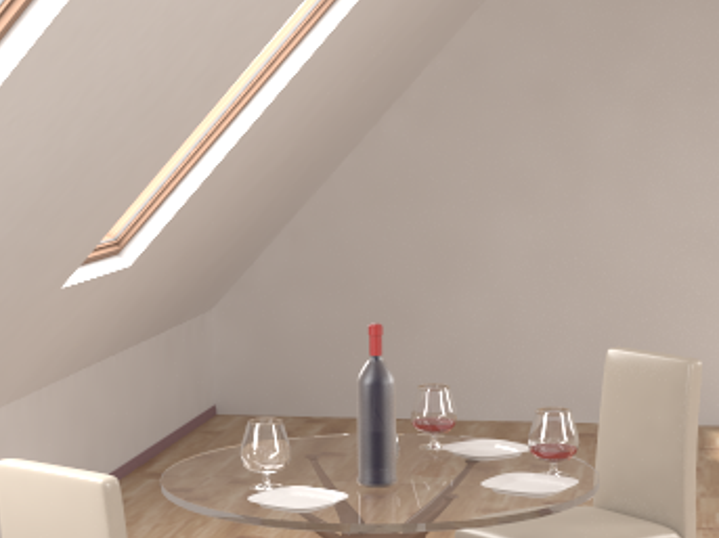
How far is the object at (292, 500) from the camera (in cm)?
477.4
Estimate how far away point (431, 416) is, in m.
5.406
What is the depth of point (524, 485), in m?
4.868
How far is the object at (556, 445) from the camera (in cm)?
503.4
